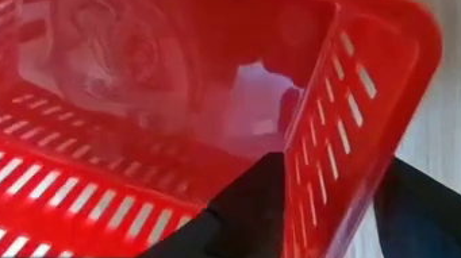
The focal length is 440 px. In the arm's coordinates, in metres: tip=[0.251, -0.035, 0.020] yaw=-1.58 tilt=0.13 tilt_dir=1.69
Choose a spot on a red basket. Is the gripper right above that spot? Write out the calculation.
Red basket: pixel (108, 49)
Where the gripper would land: (342, 112)
Offset right in the image ≈ -0.077 m
Offset up in the image ≈ 0.022 m
Image right, in the arm's axes = (cos(yaw), sin(yaw)) = (cos(-1.58), sin(-1.58)) = (-0.009, -1.000)
Image up, in the arm's axes = (-sin(yaw), cos(yaw)) = (1.000, -0.009)
Move = offset right * image right + offset up * image up = -0.077 * (-0.009, -1.000) + 0.022 * (1.000, -0.009) = (0.023, 0.077) m
New position = tip + move = (0.251, -0.035) + (0.023, 0.077) = (0.274, 0.042) m
Distance to move = sqrt(0.023^2 + 0.077^2) = 0.080 m
Lined up (within 0.02 m)? 0.080 >= 0.02, so no
